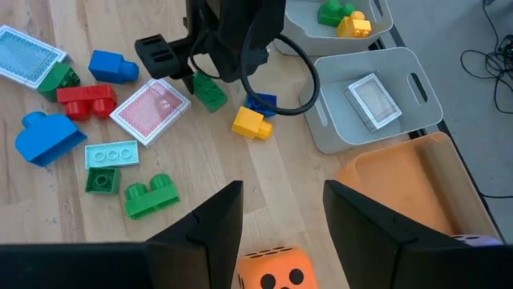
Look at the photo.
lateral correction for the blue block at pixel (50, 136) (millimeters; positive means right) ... -264
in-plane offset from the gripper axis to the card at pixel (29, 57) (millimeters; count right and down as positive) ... [-324, -46]
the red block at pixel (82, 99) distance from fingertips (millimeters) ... 340
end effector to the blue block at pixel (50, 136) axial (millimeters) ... 202
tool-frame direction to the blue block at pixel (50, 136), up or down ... down
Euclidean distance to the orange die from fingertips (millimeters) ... 205
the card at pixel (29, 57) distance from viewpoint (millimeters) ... 351
